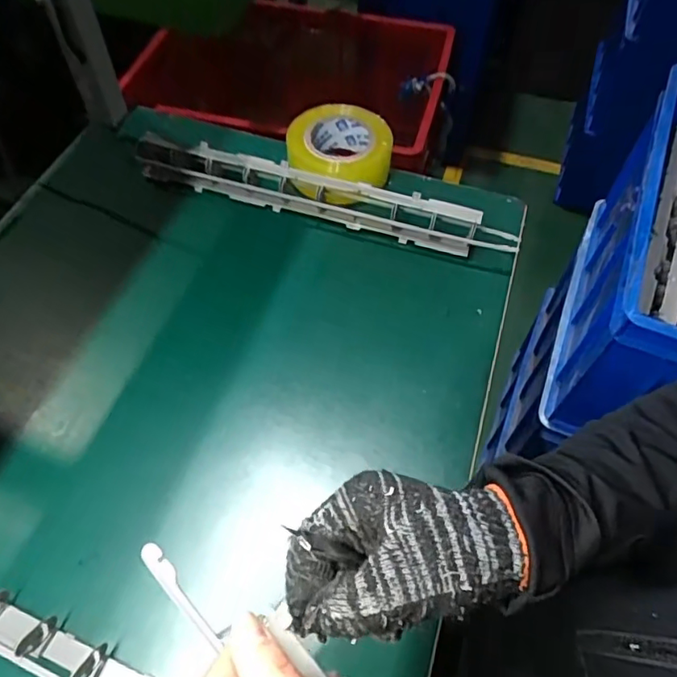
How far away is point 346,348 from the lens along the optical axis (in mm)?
595

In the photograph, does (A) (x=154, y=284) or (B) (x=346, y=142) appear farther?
(B) (x=346, y=142)

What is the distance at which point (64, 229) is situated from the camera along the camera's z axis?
2.225 ft

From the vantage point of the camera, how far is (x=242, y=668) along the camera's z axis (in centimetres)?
22.5

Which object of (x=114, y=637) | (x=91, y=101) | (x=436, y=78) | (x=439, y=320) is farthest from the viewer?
(x=436, y=78)

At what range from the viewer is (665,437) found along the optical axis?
0.312m

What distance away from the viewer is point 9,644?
42.4 cm

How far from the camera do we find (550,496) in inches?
11.12

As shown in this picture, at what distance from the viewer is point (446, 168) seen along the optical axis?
6.322 ft

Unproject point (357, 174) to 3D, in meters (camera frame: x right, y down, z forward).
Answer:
(0.023, -0.197, 0.659)

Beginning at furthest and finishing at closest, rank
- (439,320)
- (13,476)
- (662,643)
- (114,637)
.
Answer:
1. (439,320)
2. (13,476)
3. (114,637)
4. (662,643)

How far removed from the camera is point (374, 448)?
53.2cm

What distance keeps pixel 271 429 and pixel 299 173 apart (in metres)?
0.304

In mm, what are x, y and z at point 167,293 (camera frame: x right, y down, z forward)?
(-192, -50, 619)

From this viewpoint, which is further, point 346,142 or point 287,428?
point 346,142

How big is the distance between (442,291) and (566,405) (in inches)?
11.71

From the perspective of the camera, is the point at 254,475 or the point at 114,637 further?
the point at 254,475

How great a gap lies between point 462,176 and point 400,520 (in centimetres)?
193.6

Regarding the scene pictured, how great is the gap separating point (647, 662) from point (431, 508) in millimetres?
101

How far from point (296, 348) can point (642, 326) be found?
1.221ft

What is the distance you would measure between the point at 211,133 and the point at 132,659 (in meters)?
0.655

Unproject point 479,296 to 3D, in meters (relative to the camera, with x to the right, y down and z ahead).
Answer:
(0.161, -0.047, 0.626)

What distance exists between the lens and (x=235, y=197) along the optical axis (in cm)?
68.6
